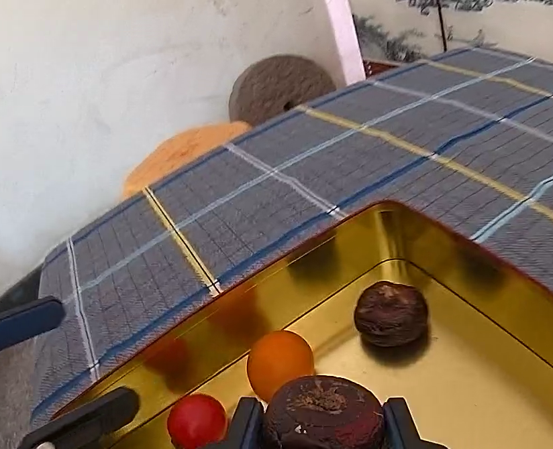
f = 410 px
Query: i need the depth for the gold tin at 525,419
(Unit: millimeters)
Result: 148 mm.
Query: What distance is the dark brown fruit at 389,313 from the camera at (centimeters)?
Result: 19.9 cm.
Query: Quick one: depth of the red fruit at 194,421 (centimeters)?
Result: 17.9 cm.
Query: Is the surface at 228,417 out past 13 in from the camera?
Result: No.
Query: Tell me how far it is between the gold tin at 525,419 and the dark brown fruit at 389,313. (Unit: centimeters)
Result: 8.7 cm.
